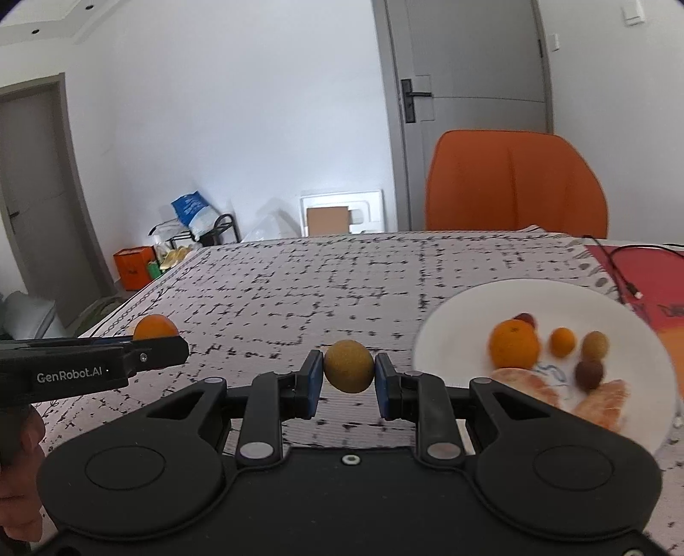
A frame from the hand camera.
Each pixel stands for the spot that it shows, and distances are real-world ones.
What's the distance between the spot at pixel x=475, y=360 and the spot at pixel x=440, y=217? About 46 cm.
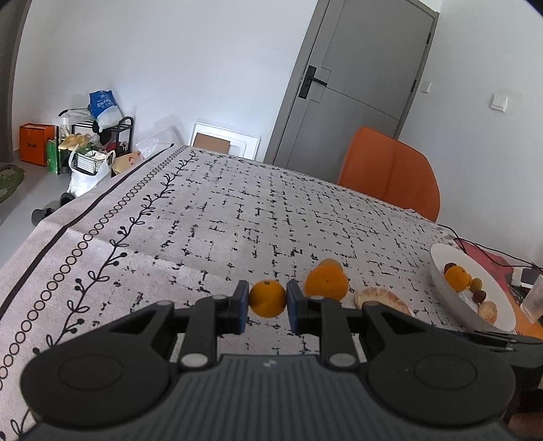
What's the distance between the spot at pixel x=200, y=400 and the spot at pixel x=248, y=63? About 173 cm.
